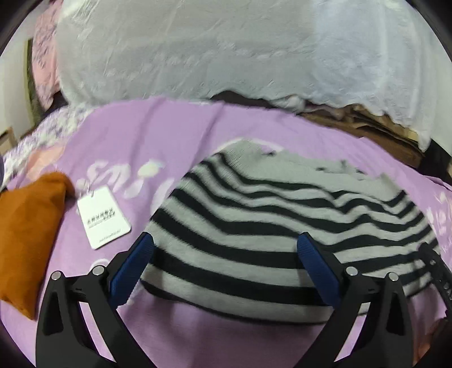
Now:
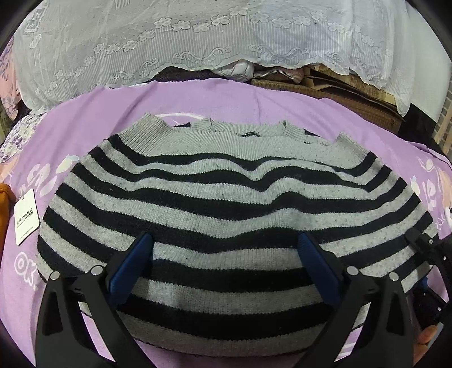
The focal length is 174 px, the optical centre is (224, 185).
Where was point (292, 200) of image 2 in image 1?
[366, 220]
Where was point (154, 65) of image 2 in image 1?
[214, 85]
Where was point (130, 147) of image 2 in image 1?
[233, 167]
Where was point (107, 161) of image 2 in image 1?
[217, 177]
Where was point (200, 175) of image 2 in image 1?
[306, 200]
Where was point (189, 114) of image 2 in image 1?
[267, 143]
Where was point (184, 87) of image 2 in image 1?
[253, 115]
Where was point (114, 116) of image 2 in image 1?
[193, 131]
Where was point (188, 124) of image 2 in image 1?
[273, 153]
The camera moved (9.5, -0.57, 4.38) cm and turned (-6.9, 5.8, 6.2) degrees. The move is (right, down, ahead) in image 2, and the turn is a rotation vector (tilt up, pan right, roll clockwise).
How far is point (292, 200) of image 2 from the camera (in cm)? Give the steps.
Match in image 1: (366, 220)
Lens distortion: too large to triangulate
Estimated depth ≈ 11.3 cm
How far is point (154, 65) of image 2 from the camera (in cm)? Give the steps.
Match in image 1: (214, 85)
Lens distortion: too large to triangulate
Estimated depth ≈ 40.8 cm
